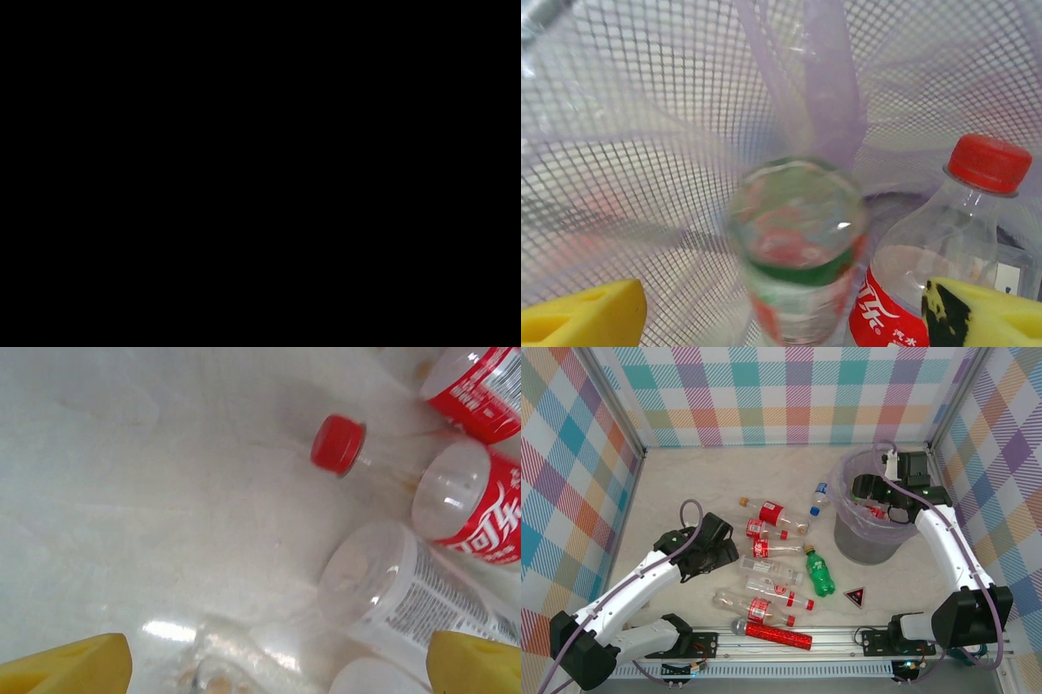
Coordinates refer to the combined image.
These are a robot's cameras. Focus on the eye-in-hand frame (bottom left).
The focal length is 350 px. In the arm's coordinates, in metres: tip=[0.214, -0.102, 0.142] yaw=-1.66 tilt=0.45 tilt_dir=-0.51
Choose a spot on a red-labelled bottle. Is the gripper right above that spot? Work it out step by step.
Red-labelled bottle: at (491, 506)
Going straight down, the gripper lands at: (239, 568)
Offset right in the image ≈ 0.121 m
Offset up in the image ≈ 0.038 m
Image right, in the arm's axes = (cos(yaw), sin(yaw)) = (cos(-1.66), sin(-1.66)) = (-0.089, -0.996)
Image up, in the arm's axes = (-sin(yaw), cos(yaw)) = (0.996, -0.089)
Move = offset right × image right + offset up × image up = 0.121 × (-0.089, -0.996) + 0.038 × (0.996, -0.089) = (0.027, -0.124) m
New position = tip + move = (0.214, -0.102) + (0.027, -0.124) = (0.241, -0.226) m
Length of the move = √(0.027² + (-0.124)²) = 0.127 m
Lined up (within 0.02 m)? 0.127 ≥ 0.02, so no
